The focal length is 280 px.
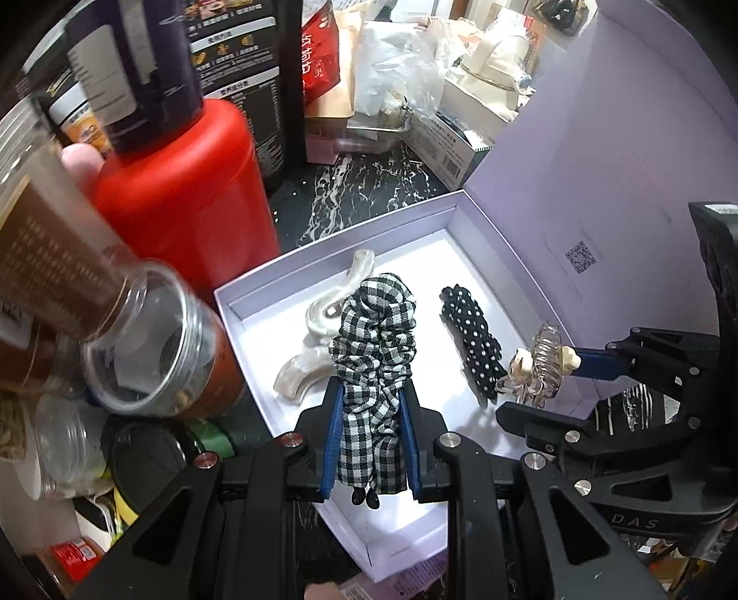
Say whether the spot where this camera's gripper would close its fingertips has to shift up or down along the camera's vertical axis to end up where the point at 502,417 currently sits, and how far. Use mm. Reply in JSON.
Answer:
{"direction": "down", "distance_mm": 25}

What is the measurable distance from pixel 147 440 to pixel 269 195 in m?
0.258

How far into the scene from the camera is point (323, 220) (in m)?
0.269

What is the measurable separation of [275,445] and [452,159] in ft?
1.007

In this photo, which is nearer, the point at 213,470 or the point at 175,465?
the point at 213,470

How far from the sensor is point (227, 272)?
0.169m

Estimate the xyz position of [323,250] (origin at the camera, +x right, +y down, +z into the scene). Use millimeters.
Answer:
(-33, -45, 203)

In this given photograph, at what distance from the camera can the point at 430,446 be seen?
0.246ft

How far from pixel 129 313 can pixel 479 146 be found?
1.037 ft

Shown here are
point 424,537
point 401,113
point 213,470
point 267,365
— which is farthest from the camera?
point 401,113

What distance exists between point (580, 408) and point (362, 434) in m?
0.206

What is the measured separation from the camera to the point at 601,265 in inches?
5.78

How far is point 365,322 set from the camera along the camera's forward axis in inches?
4.25

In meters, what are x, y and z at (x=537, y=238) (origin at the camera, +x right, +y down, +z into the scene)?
(0.131, -0.057, 0.186)

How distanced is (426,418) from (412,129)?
0.336m

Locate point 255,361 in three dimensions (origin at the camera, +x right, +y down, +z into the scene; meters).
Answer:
(-0.087, 0.038, 0.203)

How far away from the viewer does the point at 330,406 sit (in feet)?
0.309

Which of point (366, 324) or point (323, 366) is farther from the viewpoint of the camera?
point (323, 366)

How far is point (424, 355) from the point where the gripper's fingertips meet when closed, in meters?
0.107

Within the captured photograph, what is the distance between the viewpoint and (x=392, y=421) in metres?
0.104

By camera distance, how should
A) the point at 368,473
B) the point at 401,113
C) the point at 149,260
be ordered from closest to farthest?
the point at 368,473, the point at 149,260, the point at 401,113

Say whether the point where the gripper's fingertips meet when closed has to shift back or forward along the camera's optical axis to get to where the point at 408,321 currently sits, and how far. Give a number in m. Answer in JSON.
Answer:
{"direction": "back", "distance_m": 0.022}

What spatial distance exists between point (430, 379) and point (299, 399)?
10.4cm

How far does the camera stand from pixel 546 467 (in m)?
0.057

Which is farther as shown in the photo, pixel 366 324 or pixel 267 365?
pixel 267 365

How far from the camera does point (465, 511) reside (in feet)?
0.156

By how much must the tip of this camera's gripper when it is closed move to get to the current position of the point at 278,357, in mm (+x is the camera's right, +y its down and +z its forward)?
(-70, 1, 83)
